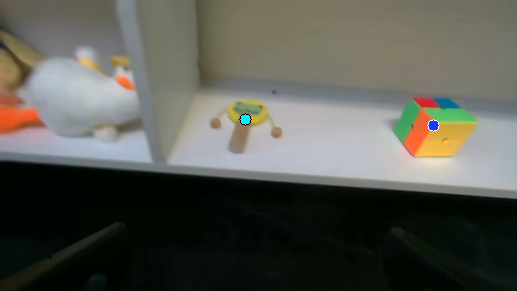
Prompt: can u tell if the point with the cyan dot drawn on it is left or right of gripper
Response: left

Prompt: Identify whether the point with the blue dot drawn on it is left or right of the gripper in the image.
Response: right

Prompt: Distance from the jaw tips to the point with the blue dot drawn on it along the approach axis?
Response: about 177 mm

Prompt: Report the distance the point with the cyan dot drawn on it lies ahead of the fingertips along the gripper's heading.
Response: about 218 mm

